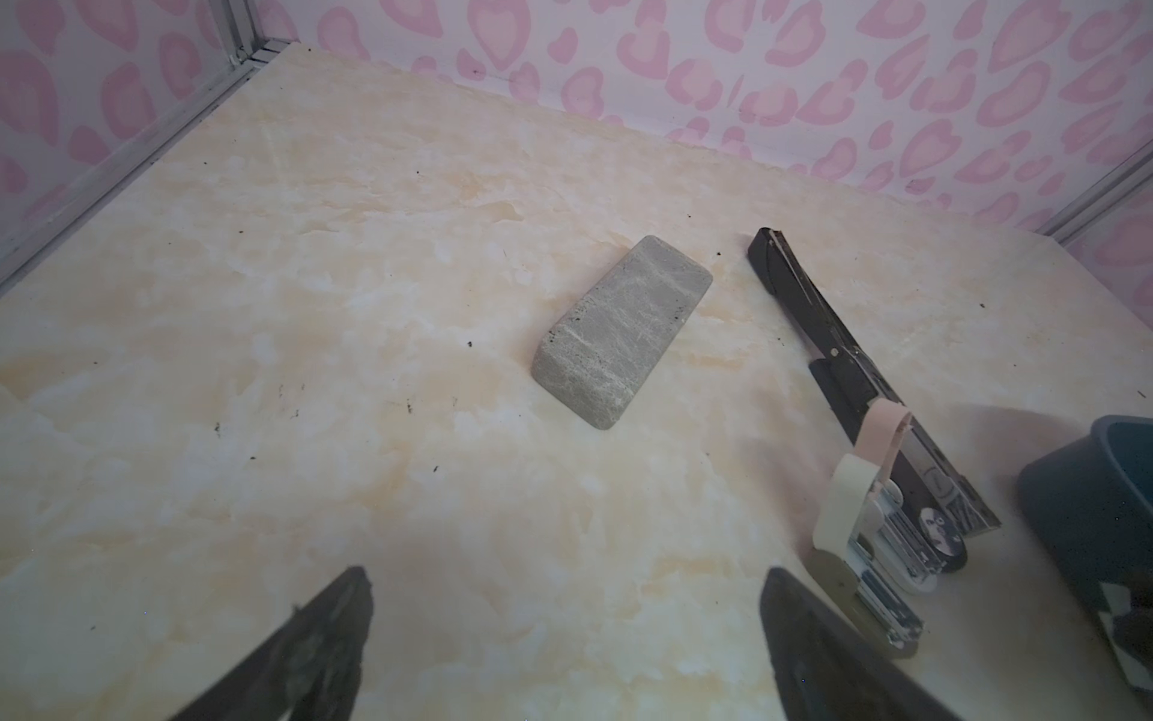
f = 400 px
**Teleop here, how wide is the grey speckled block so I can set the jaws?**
roughly 6.4 centimetres

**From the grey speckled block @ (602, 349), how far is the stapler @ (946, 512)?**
roughly 24.0 centimetres

